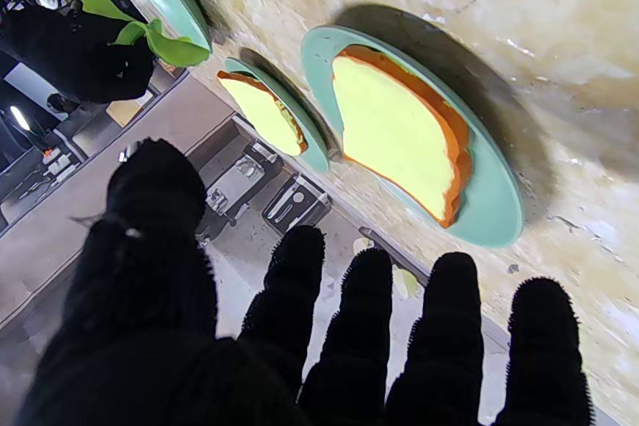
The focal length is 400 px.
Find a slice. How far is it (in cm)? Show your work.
Location: (406, 133)
Edge pixels: (333, 81), (468, 179)
Size in the image = sqrt((468 - 333)**2 + (179 - 81)**2) = 167 px
Physical size ~ 10.3 cm
Depth = focal length * physical size / size in the image = 400 * 10.3 / 167 = 24.7 cm
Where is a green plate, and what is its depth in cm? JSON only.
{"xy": [488, 225], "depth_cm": 25.8}
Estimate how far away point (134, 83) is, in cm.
43.1
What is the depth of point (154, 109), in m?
0.950
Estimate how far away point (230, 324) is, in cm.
69.4
